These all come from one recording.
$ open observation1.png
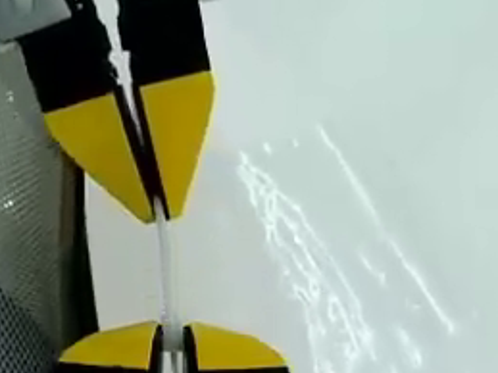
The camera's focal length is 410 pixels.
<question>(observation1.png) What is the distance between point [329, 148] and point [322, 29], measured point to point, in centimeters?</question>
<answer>15.0</answer>
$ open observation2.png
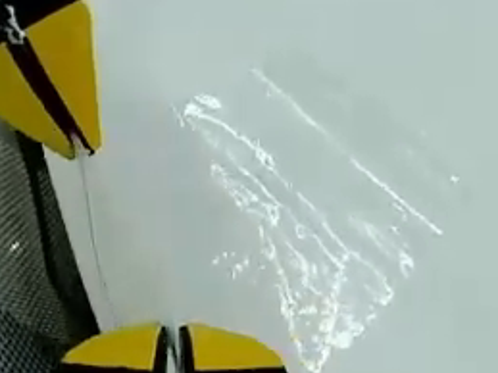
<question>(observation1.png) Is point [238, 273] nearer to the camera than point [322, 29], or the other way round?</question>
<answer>point [238, 273]</answer>
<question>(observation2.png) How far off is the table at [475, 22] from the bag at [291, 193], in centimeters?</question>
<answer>35.8</answer>
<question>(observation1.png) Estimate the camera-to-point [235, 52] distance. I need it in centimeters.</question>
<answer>30.6</answer>
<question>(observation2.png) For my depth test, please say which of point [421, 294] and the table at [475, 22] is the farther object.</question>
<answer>table at [475, 22]</answer>
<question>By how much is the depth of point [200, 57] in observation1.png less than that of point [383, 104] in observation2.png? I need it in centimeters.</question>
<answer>18.0</answer>
